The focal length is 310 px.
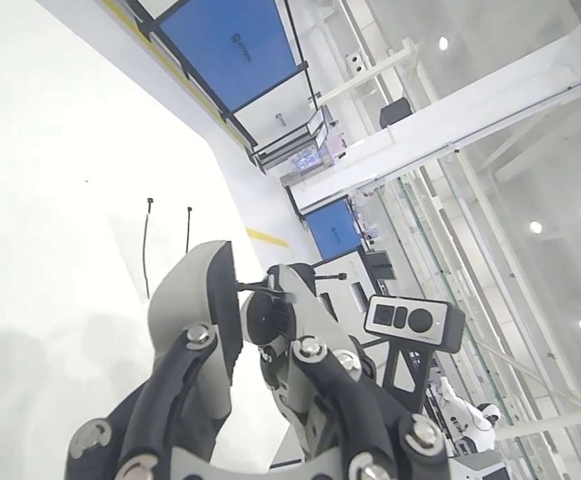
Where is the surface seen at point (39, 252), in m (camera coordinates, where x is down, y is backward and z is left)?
(0.009, -0.198, 0.180)

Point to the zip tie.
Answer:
(267, 289)

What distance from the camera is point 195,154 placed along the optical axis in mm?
539

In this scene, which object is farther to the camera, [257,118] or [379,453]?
[257,118]

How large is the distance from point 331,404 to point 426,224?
194.49 inches

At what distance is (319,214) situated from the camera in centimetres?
384.0

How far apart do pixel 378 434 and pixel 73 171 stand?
307 mm

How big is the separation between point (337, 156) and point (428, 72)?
5.997 ft

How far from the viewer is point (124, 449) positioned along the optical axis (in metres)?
0.059

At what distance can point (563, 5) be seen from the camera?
9.708 feet

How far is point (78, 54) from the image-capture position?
33.0 centimetres

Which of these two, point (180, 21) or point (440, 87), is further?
point (440, 87)

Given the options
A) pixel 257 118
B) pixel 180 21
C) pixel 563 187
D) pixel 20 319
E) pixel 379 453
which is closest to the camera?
pixel 379 453

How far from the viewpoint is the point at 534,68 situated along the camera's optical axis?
9.510ft

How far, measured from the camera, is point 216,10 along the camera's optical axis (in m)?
1.725

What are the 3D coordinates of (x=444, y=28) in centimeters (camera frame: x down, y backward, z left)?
(-241.3, -392.7, -170.7)

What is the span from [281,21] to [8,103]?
2.140 m

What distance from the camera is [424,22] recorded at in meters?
4.119
